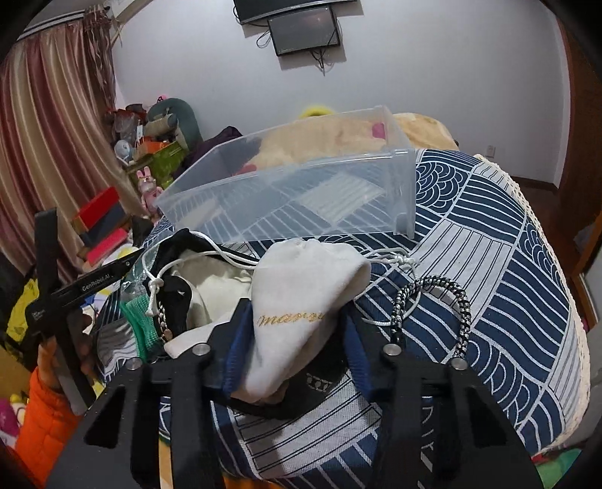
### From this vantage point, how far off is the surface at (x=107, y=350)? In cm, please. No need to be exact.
17 centimetres

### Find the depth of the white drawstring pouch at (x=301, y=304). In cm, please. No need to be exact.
10 centimetres

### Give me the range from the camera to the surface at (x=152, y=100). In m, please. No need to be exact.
1.39 metres

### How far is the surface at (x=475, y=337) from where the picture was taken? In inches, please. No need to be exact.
4 inches

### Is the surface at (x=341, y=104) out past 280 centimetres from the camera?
No

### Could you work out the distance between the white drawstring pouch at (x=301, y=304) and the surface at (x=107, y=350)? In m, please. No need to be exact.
0.24 metres

